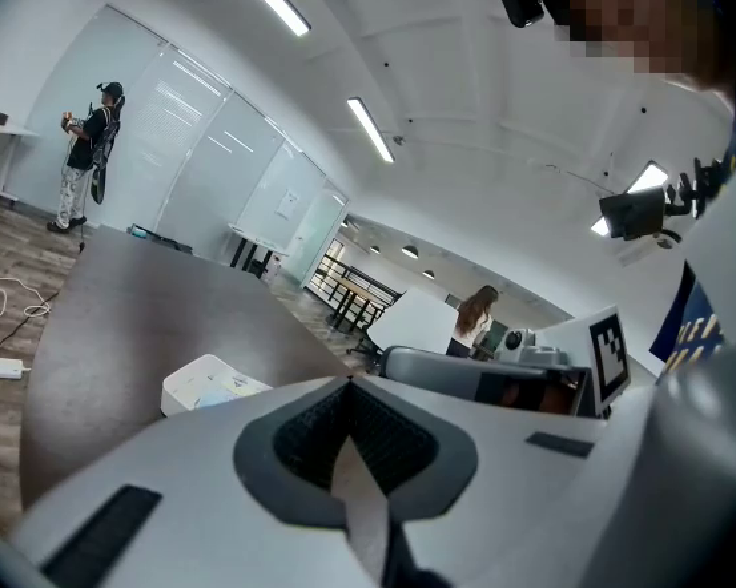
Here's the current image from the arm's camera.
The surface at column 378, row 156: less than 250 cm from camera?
no
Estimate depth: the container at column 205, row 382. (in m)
0.238 m
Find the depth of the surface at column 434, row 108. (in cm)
220.4 cm
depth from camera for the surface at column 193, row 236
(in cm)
210.4 cm
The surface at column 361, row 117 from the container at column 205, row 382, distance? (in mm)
2945 mm
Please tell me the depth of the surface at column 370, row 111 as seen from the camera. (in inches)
97.7 in
